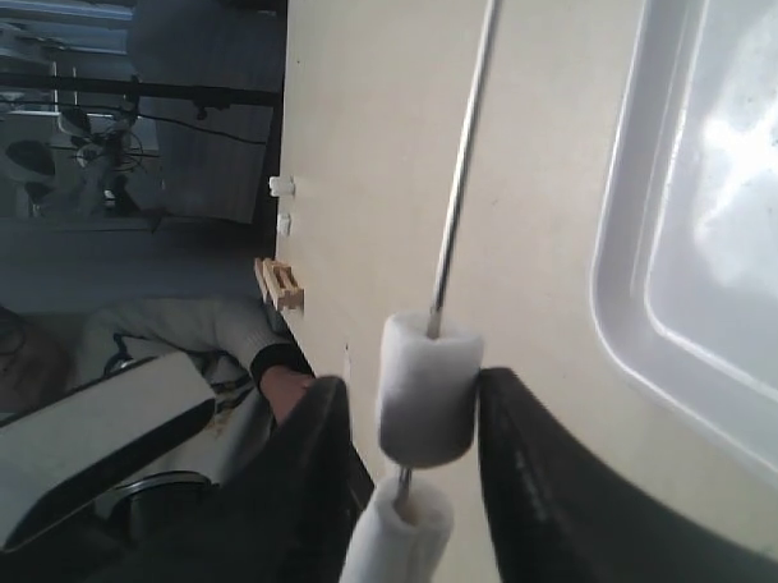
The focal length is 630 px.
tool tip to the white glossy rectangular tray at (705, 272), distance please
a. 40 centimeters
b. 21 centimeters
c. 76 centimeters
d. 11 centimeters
d.
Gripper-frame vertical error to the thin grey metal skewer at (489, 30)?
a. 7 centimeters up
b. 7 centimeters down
a.
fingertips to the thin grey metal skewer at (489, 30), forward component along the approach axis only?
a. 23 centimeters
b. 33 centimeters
a.
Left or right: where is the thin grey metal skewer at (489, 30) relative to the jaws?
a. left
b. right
b.
